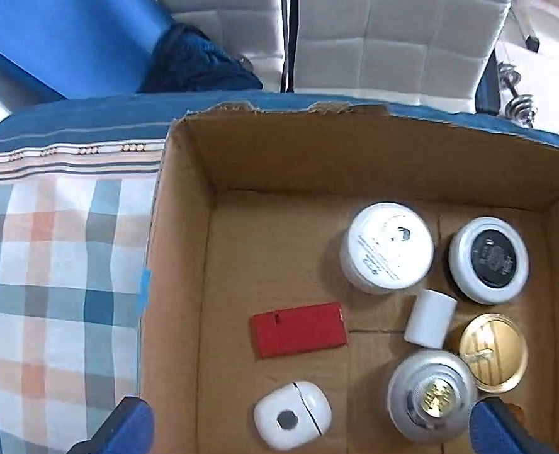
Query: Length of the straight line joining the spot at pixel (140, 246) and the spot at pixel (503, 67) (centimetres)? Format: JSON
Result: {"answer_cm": 146.6}
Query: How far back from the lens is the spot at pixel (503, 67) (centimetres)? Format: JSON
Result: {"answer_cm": 122.0}
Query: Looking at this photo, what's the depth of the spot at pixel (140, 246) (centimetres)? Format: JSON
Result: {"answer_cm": 32.1}
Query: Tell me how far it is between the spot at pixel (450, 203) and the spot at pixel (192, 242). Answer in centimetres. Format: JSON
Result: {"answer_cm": 22.3}
